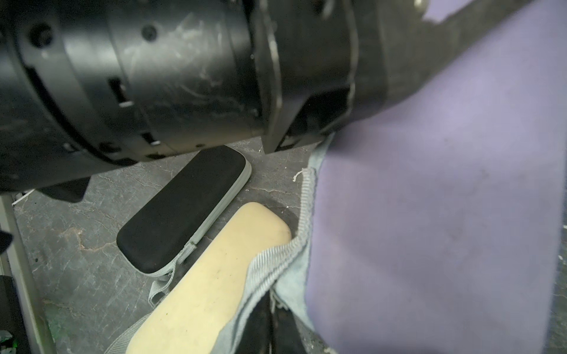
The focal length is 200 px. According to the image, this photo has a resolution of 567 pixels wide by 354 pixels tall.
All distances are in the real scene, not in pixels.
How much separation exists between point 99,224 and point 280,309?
0.324 metres

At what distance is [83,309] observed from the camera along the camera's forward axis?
8.89 inches

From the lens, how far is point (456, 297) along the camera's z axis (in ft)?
0.190

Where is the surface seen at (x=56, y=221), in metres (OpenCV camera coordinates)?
(-0.318, 0.060, 0.291)

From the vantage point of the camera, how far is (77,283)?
0.241 m

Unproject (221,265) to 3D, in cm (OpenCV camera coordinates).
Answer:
(-4.8, 7.8, 18.7)

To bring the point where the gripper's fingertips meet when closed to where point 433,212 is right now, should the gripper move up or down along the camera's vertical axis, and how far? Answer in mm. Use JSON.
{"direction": "up", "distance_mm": 41}

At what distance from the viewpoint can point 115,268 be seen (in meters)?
0.246

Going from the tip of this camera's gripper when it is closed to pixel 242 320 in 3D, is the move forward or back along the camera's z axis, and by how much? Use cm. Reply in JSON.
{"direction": "back", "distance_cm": 2.4}

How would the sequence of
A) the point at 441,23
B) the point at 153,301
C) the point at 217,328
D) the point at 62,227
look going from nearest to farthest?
the point at 441,23 < the point at 217,328 < the point at 153,301 < the point at 62,227

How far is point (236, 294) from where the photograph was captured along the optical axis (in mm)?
174

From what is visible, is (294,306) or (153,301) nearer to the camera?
(294,306)

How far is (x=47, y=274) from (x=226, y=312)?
26.0 centimetres

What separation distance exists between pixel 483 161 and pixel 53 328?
1.249ft

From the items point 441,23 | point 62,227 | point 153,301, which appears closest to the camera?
point 441,23

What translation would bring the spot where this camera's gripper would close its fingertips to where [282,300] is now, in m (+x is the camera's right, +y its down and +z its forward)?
(0.003, -0.009, -0.023)

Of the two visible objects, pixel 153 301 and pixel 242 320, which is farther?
pixel 153 301

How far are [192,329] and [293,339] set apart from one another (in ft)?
0.475

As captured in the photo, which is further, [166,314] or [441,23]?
[166,314]

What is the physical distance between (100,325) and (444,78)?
13.24 inches

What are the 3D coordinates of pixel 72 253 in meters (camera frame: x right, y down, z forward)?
(-0.266, 0.095, 0.263)

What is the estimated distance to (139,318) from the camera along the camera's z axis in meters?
0.214

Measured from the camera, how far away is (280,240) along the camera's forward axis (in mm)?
200

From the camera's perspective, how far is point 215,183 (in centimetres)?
24.8

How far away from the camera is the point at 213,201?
23.9cm

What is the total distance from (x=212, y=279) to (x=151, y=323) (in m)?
0.057

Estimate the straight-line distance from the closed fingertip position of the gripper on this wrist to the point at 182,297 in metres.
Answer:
0.124
